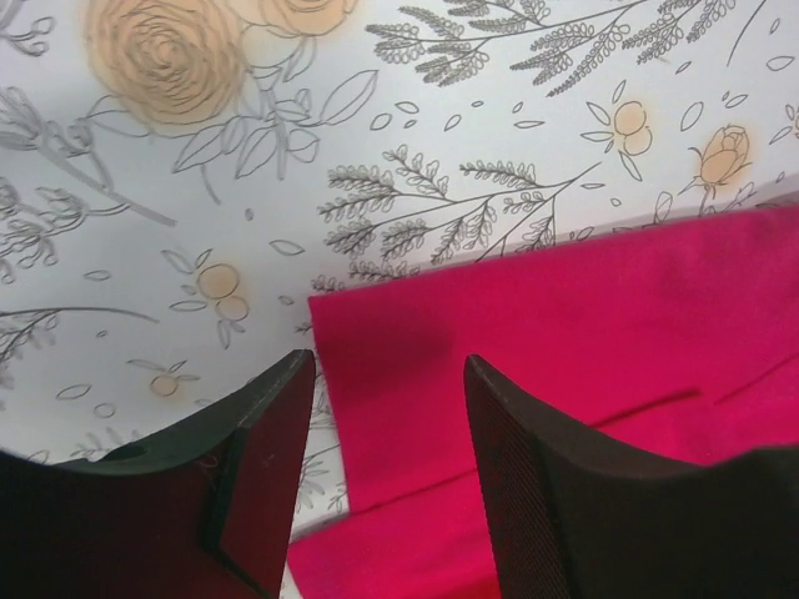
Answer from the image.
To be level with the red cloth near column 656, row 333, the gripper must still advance 27 millimeters.
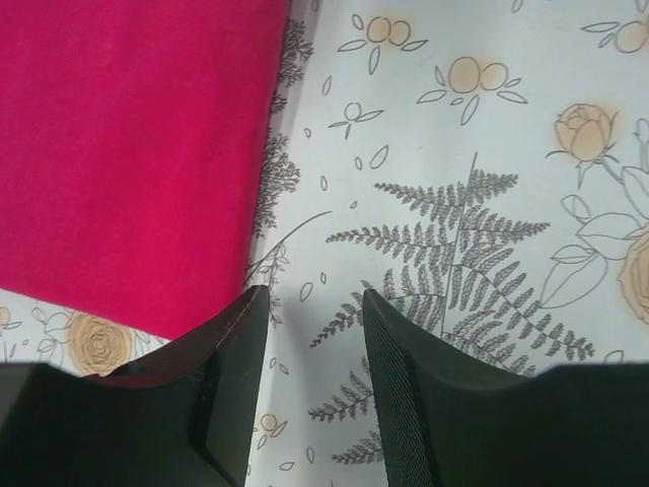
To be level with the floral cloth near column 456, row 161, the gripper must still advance 33 millimeters.
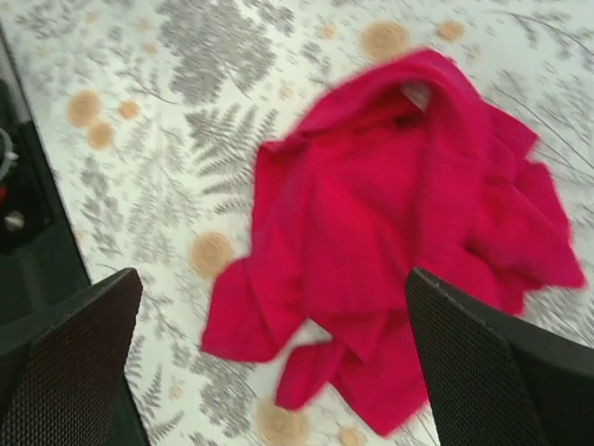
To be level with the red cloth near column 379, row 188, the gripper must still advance 127 millimeters.
